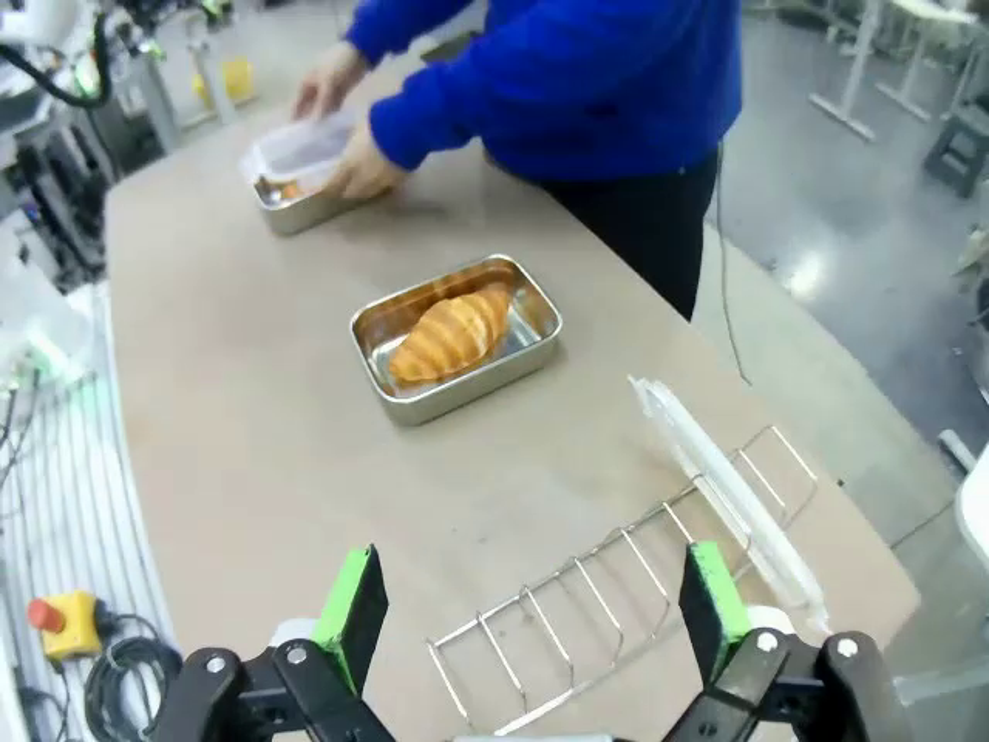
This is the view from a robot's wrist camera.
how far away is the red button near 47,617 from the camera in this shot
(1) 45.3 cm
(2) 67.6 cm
1
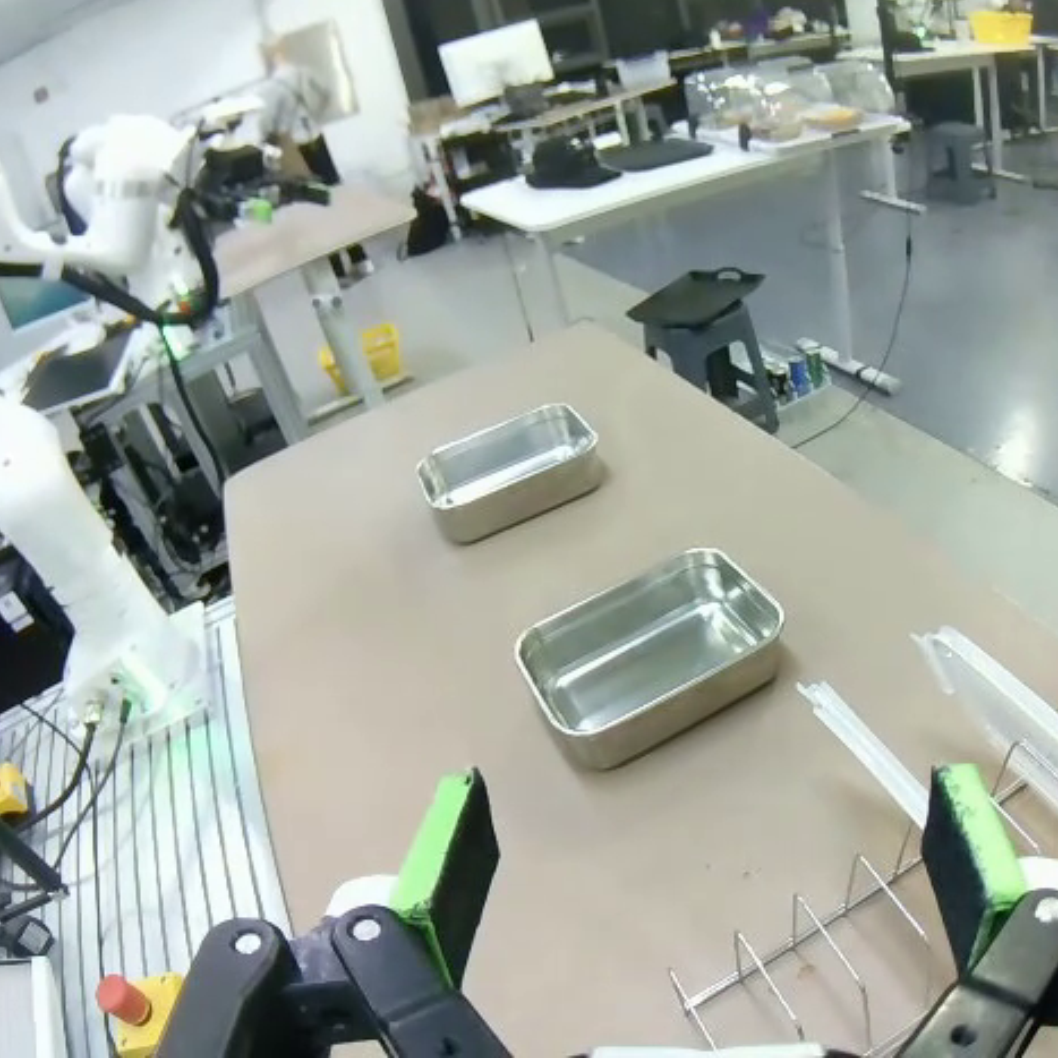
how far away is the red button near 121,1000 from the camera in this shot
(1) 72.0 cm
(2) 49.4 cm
2
